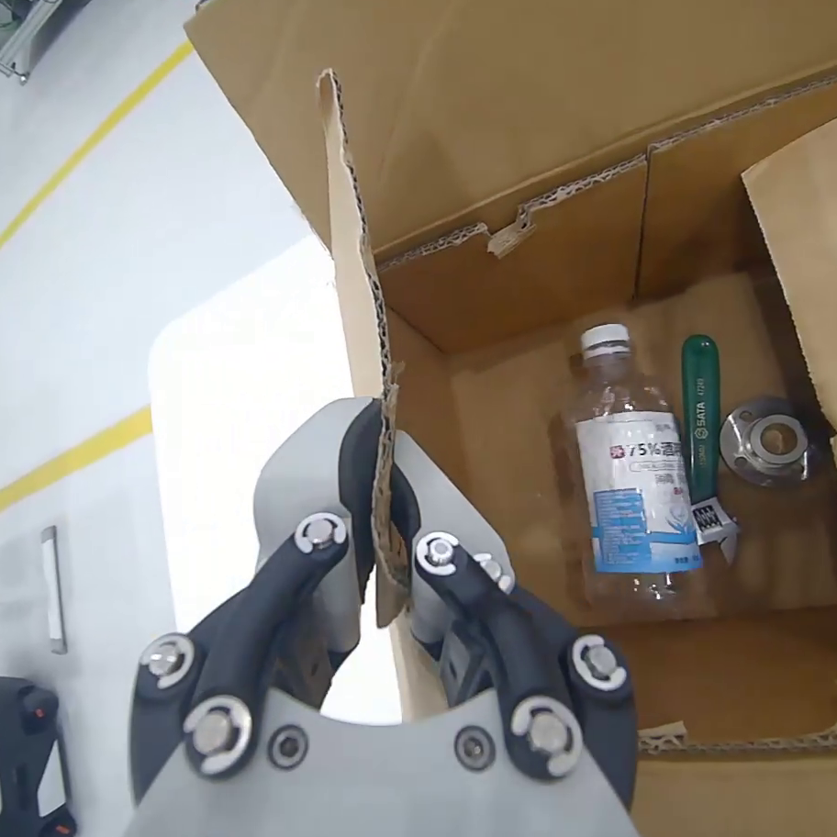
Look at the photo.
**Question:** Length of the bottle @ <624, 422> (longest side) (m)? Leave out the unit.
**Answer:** 0.200

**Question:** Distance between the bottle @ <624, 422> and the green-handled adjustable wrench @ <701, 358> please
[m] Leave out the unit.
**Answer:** 0.082

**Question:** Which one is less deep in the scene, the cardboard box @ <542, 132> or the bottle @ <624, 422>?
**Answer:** cardboard box

